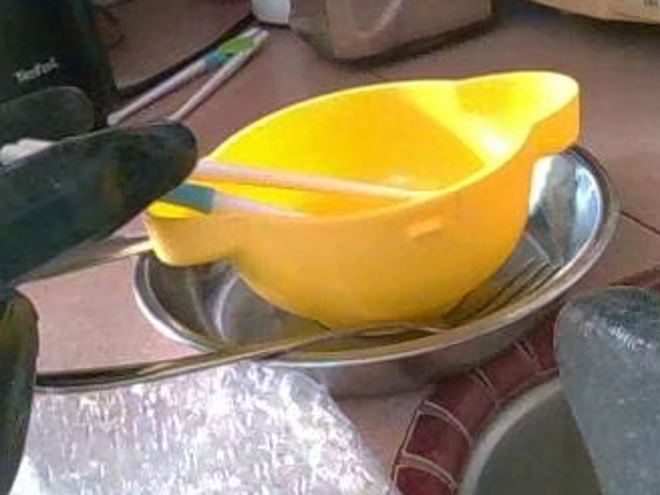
Point (471, 260) appears at a camera distance of 25 centimetres.
Point (314, 81) is farther from the camera than point (630, 391) by 42 centimetres.
When point (443, 157) and point (145, 176) are compared by camera distance, the farther is point (443, 157).
The vector from point (314, 81) to point (471, 260) has a length of 29 centimetres.
